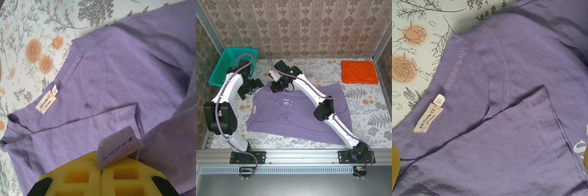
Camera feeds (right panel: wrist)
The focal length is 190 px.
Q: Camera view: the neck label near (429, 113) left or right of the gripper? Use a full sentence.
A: Aligning the TCP with the neck label near (429, 113) requires a shift to the left.
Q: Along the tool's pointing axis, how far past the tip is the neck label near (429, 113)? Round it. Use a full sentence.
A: Projected onto the approach axis, the distance from the fingertips to the neck label near (429, 113) comes to 0.10 m.
